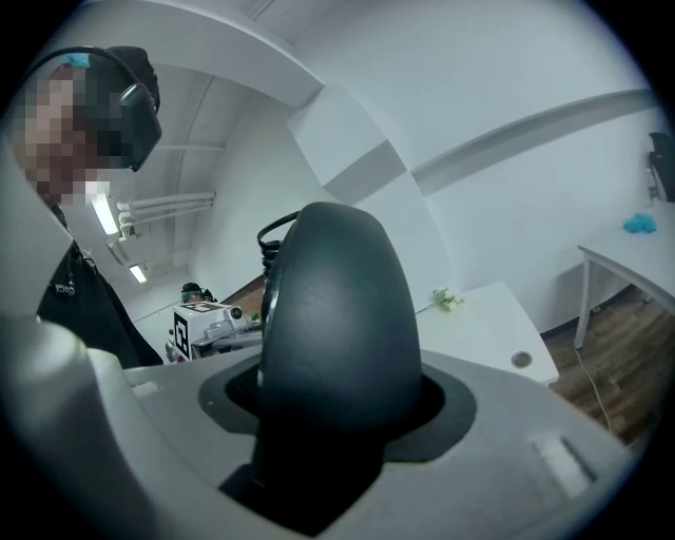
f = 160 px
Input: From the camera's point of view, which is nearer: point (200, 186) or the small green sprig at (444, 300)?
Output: the small green sprig at (444, 300)
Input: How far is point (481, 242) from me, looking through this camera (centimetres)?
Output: Maybe 53.3 centimetres.
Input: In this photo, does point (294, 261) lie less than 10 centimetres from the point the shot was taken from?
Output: yes
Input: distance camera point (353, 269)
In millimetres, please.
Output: Its depth is about 78 millimetres.
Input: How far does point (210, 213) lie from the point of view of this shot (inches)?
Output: It's 53.1 inches away.
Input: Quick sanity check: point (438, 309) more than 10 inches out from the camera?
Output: yes
